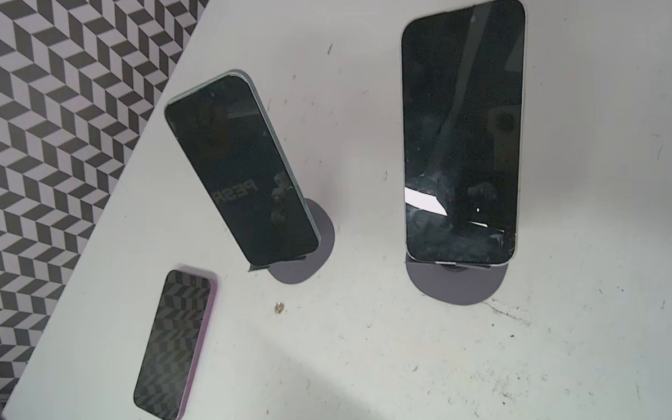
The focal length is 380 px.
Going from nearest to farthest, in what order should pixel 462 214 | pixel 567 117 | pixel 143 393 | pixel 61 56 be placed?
pixel 462 214 → pixel 567 117 → pixel 143 393 → pixel 61 56

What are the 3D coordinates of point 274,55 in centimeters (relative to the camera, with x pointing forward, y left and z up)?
(49.0, 7.8, 18.1)

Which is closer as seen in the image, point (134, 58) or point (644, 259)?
point (644, 259)

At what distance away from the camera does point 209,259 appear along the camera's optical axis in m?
0.423

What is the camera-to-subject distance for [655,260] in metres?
0.285

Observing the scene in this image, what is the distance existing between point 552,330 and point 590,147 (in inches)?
5.66

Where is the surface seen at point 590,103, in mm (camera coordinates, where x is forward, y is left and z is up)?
(339, -210, 82)

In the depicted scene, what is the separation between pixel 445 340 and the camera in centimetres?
31.3

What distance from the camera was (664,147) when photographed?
1.014 feet

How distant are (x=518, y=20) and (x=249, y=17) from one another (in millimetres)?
405

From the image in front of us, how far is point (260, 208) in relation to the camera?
304 mm

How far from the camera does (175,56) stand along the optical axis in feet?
2.073

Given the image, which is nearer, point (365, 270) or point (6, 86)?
point (365, 270)

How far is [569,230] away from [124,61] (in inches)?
23.70

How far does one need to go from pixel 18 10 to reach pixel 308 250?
451mm

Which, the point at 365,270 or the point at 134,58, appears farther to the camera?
the point at 134,58

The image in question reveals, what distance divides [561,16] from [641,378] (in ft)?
0.966

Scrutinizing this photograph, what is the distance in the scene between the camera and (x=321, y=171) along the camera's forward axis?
0.409 meters

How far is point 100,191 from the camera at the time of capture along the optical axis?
22.69 inches

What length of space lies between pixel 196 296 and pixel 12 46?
36.4cm

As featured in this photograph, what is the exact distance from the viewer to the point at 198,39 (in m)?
0.560

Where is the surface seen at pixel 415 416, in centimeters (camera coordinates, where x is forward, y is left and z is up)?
(30.0, -6.4, -16.0)

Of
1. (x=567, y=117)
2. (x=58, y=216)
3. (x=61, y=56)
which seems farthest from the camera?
(x=58, y=216)
